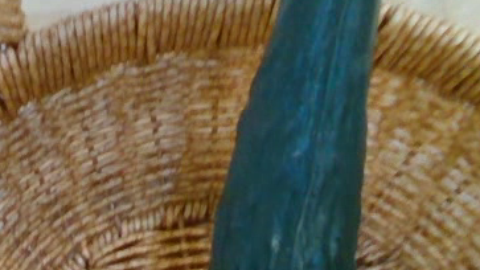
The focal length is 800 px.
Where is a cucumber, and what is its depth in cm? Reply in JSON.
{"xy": [296, 252], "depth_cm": 15.6}
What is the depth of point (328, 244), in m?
0.16
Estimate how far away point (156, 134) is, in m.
0.28
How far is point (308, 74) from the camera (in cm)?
15.4
